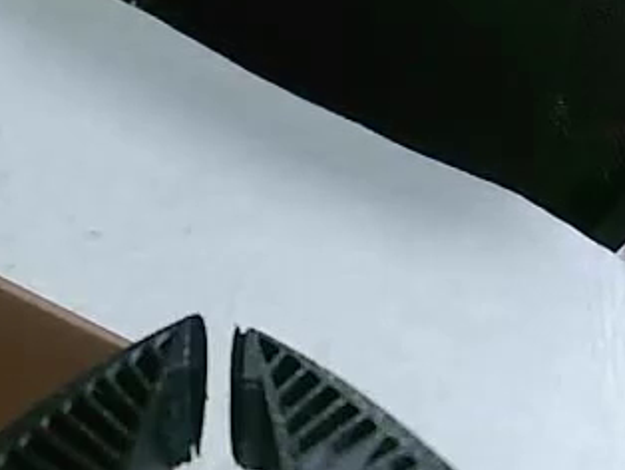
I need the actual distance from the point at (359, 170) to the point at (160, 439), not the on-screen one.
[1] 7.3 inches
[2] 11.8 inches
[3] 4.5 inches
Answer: 2
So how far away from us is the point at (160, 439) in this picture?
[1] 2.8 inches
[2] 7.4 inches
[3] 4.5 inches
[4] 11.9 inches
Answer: 3
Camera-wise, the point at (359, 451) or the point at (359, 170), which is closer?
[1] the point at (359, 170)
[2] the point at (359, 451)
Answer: 2
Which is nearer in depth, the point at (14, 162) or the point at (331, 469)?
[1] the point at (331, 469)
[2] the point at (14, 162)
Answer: 1
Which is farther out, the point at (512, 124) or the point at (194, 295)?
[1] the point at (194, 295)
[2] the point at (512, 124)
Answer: 2
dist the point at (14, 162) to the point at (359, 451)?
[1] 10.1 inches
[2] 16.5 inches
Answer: 1
